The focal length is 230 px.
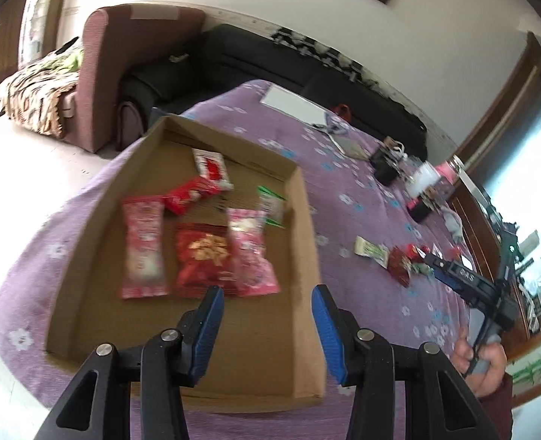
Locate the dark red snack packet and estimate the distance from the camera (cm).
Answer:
(203, 259), 18.8 cm

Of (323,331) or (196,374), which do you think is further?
(323,331)

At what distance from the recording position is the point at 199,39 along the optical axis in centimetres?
121.0

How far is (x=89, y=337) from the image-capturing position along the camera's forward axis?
117 mm

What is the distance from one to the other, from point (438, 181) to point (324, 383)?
0.614 metres

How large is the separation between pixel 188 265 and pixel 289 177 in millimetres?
213

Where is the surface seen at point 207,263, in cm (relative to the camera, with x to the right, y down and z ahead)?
(-5.3, 3.6, 18.7)

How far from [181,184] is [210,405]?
8.78 inches

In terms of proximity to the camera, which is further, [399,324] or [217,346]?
[399,324]

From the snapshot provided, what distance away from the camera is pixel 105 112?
984 mm

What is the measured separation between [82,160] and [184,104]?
0.742 m

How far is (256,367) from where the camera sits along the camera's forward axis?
0.167m

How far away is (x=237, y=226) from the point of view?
0.235 meters

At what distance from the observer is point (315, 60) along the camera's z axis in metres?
1.300

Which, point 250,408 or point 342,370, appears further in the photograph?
point 250,408

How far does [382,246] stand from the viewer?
1.202 ft

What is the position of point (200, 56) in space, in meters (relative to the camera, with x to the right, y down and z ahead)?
(-0.477, -1.140, 1.268)

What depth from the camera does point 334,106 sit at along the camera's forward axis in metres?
1.374
